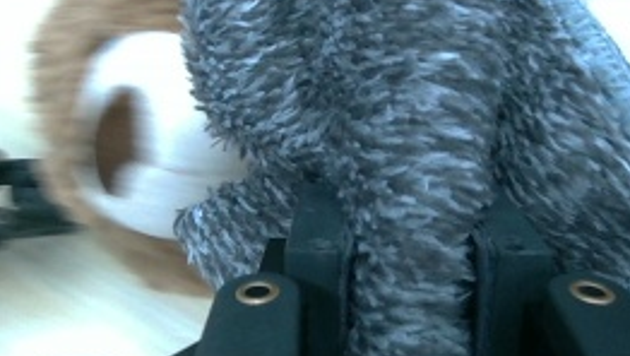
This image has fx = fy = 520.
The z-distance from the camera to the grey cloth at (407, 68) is 82 mm.
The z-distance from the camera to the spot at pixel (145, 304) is 233 mm.
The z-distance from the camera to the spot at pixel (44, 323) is 234 mm.
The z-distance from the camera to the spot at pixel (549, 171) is 93 mm.
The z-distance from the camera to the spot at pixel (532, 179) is 95 mm.
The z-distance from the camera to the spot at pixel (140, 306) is 233 mm.
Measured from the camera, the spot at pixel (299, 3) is 91 mm away.
